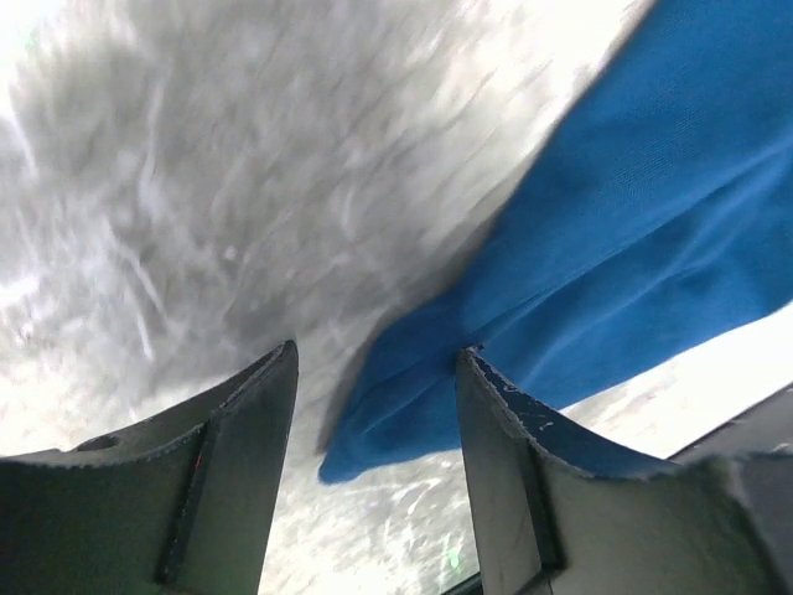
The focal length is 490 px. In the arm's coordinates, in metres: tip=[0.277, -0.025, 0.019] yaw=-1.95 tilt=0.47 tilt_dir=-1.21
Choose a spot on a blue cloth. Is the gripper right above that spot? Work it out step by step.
Blue cloth: at (639, 242)
Where the gripper would land: (363, 335)
Offset right in the picture ≈ 0.094 m
Offset up in the picture ≈ 0.023 m
Picture right, in the arm's axes = (cos(yaw), sin(yaw)) = (cos(-1.95), sin(-1.95)) = (-0.370, -0.929)
Picture up, in the arm's axes = (-sin(yaw), cos(yaw)) = (0.929, -0.370)
Move = offset right * picture right + offset up * picture up = 0.094 * (-0.370, -0.929) + 0.023 * (0.929, -0.370) = (-0.013, -0.096) m
Target = tip + move = (0.277, -0.025) + (-0.013, -0.096) = (0.264, -0.121) m
Length of the move = sqrt((-0.013)^2 + (-0.096)^2) = 0.097 m
Lined up (within 0.02 m)? 0.097 >= 0.02, so no
